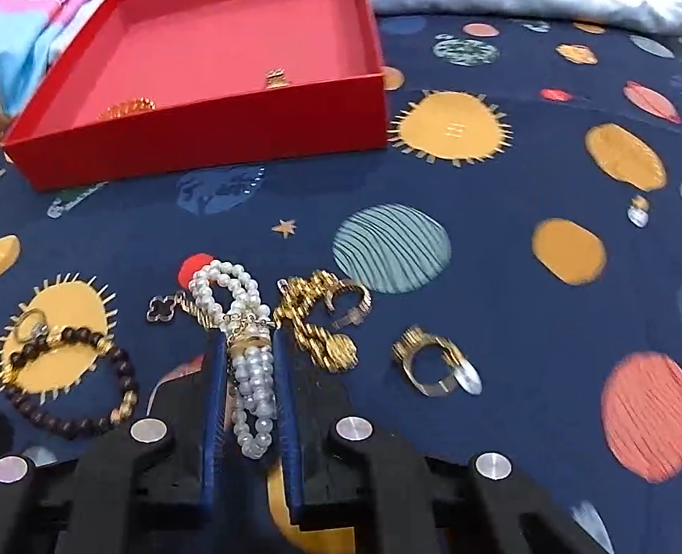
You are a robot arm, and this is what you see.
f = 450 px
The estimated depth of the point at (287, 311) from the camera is 7.1 in.
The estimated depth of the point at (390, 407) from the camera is 5.9 in.
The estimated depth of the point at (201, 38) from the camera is 13.2 in.
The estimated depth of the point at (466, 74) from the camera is 11.3 in.
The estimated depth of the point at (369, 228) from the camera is 8.0 in.
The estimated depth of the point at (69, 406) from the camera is 6.2 in.
